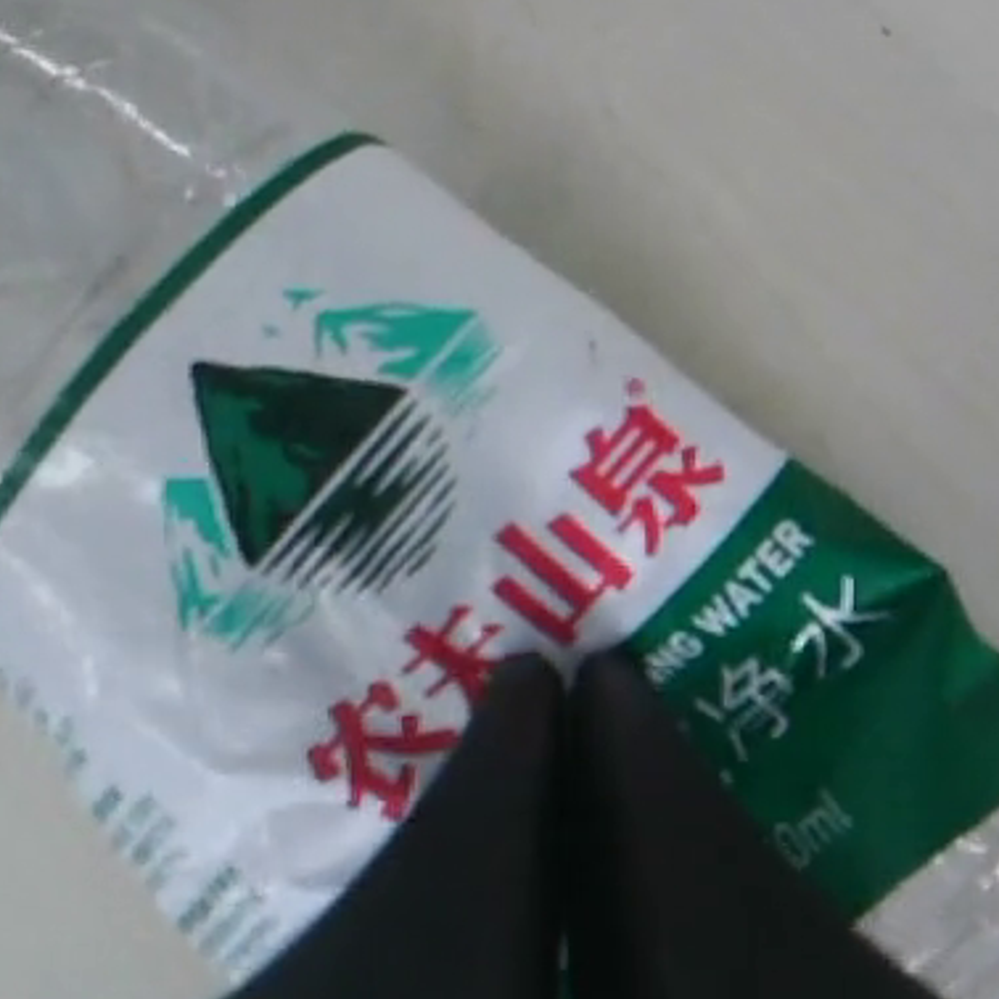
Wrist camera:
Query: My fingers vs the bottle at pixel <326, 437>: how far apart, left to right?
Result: From here, 2.3 centimeters to the left.
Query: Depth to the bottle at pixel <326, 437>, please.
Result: Depth: 11.9 centimeters.
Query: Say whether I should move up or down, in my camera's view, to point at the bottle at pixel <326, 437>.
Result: Up, toward the bottle at pixel <326, 437>.
